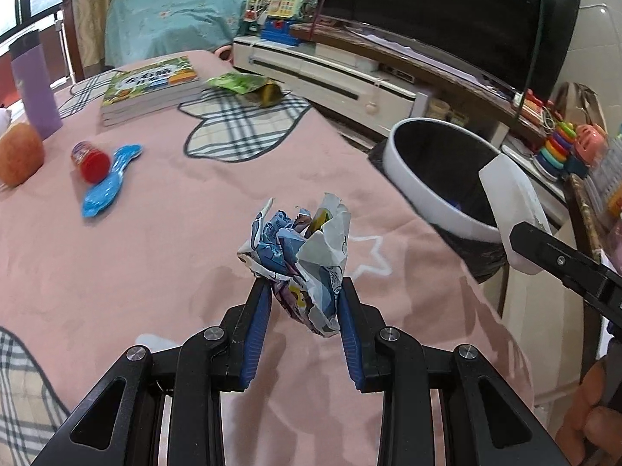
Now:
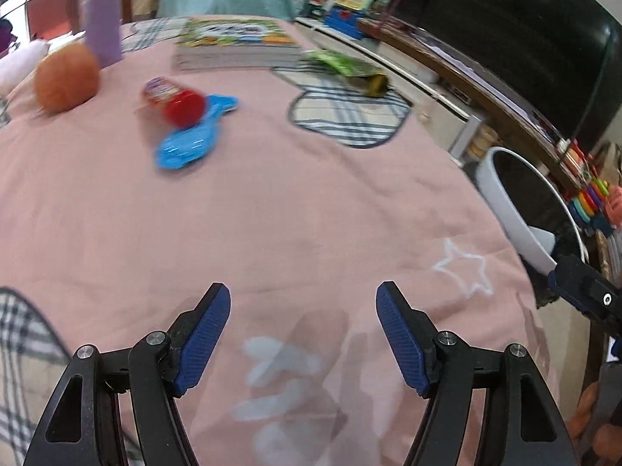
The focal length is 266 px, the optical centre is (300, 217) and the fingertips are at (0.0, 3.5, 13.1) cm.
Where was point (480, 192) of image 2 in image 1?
[381, 170]
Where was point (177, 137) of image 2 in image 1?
[93, 191]
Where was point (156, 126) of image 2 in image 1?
[81, 184]
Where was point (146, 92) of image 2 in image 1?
[73, 157]
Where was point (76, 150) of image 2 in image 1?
[31, 215]
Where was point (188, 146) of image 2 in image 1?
[100, 196]
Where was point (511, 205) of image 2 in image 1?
[412, 175]
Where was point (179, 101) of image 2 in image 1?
[87, 162]
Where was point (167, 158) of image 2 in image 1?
[87, 209]
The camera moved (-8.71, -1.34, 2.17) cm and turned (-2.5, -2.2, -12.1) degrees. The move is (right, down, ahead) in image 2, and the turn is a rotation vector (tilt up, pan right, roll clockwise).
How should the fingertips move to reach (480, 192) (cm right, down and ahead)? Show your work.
Same point in image 1: (381, 170)
Lens distortion: too large to triangulate
Depth by eye ≈ 24.0 cm
Right of the camera ≈ 19.5 cm
Down from the camera ≈ -2.8 cm
Offset = (right, down, depth) - fingertips = (19.5, -2.8, 24.0) - (0.0, 3.5, 13.1) = (19.5, -6.3, 10.9) cm
Between the fingers? no
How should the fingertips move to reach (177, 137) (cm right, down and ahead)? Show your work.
Same point in image 1: (93, 191)
Lens distortion: too large to triangulate
Depth by eye ≈ 18.1 cm
Right of the camera ≈ -9.4 cm
Down from the camera ≈ -6.1 cm
Offset = (right, down, depth) - fingertips = (-9.4, -6.1, 18.1) - (0.0, 3.5, 13.1) = (-9.4, -9.6, 5.0) cm
Between the fingers? no
